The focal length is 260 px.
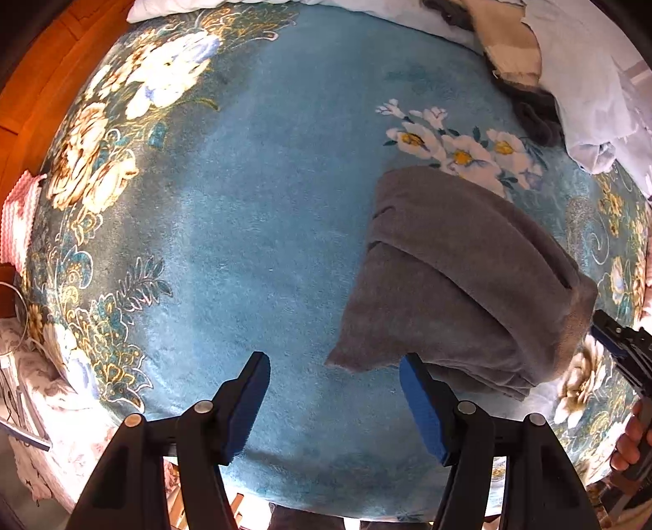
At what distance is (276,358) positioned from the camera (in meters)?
0.240

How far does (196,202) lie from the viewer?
0.253m

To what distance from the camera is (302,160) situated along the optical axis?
252 mm

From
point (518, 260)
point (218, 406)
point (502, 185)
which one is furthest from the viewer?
point (502, 185)

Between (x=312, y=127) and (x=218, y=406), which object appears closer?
(x=218, y=406)

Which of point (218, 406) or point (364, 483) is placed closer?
point (218, 406)

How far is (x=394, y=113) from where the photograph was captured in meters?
0.250

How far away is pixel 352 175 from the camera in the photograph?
0.819 ft

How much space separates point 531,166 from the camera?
0.237 m

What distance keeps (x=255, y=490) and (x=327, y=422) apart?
15.1 centimetres

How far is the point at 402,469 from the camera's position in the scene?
8.65 inches

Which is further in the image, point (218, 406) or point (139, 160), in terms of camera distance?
point (139, 160)

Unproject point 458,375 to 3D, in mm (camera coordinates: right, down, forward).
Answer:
(135, 112, 221)

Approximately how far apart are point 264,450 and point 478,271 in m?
0.282

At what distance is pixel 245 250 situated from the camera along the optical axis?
0.817 feet

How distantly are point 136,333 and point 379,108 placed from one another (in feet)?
1.291

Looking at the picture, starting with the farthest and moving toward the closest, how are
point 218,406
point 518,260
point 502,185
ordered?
point 502,185 > point 518,260 > point 218,406

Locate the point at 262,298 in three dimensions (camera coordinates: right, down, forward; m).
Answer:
(-0.063, 0.033, 0.246)

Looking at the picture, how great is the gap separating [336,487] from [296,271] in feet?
0.849

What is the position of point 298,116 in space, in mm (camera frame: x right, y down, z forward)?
(-31, -166, 252)

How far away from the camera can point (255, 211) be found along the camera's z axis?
0.251 metres

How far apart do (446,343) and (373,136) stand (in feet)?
0.706

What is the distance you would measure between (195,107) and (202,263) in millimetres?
206
